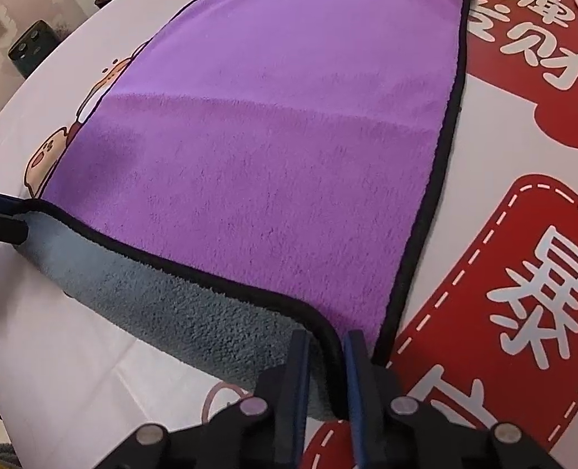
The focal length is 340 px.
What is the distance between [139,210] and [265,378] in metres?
0.147

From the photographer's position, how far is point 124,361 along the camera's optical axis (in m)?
0.166

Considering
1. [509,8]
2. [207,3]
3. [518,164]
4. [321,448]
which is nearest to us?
[321,448]

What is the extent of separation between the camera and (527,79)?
6.86 inches

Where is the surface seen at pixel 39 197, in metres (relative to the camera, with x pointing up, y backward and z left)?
(0.035, -0.237, 0.218)

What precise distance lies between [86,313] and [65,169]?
0.433 ft

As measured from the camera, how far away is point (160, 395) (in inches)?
6.06

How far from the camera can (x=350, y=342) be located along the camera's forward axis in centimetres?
10.9

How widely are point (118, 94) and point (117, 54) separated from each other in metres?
0.100

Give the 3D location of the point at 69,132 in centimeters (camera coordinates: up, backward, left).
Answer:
(10.0, -26.9, 21.5)

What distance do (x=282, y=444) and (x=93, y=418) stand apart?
160mm

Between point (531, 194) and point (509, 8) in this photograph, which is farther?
point (509, 8)

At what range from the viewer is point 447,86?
17.8 centimetres

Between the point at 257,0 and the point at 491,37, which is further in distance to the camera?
the point at 257,0

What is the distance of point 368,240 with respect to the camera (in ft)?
0.508

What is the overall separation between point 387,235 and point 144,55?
0.931ft

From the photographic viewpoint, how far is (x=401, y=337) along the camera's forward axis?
13.8 centimetres

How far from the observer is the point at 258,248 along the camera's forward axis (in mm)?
167

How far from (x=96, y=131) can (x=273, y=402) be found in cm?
26.2

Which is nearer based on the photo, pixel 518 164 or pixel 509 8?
pixel 518 164

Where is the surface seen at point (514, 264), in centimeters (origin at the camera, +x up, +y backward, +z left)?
(-1.3, -13.6, -10.6)

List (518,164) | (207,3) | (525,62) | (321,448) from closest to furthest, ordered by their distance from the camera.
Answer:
(321,448) < (518,164) < (525,62) < (207,3)

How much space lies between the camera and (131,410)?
154mm
